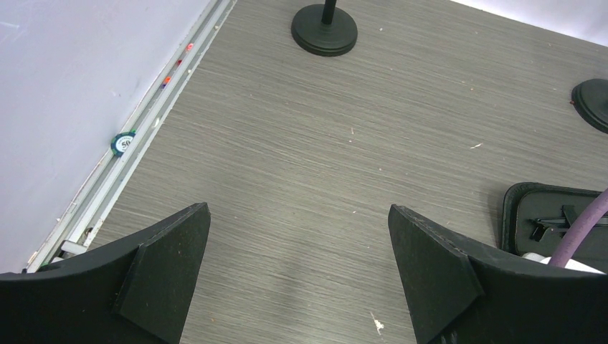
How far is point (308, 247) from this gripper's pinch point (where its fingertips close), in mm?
217

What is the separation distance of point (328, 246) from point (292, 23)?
355 mm

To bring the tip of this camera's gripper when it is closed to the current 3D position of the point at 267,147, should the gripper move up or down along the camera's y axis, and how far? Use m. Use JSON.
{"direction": "up", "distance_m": 0.050}

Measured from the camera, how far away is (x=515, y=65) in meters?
0.534

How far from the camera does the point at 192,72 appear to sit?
445 millimetres

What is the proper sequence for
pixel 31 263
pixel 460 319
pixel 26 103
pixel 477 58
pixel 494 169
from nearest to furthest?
1. pixel 460 319
2. pixel 26 103
3. pixel 31 263
4. pixel 494 169
5. pixel 477 58

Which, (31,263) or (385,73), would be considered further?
(385,73)

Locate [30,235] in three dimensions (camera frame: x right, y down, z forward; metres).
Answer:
(-0.307, 0.071, 0.344)

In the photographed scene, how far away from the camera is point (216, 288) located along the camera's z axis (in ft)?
1.065

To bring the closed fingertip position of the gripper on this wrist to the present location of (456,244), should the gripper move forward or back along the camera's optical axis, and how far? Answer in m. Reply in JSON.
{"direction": "back", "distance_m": 0.058}

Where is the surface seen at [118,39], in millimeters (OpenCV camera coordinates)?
(-228, -164, 377)

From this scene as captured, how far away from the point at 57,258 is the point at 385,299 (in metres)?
0.373

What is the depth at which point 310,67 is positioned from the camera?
47.4 centimetres

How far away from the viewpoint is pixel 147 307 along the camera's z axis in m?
0.090

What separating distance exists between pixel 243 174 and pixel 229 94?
12.5 centimetres

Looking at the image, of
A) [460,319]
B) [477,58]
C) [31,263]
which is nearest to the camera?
[460,319]

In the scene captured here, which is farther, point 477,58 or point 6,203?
point 477,58

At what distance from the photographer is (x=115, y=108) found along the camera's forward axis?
0.416 metres

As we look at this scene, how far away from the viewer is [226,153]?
0.394 m

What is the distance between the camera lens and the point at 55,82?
1.029ft

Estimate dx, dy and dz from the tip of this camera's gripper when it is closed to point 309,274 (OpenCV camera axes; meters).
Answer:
(0.009, 0.095, 0.193)

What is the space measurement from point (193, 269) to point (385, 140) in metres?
0.354

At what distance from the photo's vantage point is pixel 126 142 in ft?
1.382

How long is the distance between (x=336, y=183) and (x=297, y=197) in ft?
0.179

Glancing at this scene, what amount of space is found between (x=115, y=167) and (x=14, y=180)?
105mm

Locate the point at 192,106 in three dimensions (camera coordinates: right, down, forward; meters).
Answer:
(-0.151, -0.090, 0.419)

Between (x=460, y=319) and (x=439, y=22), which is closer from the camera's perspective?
(x=460, y=319)
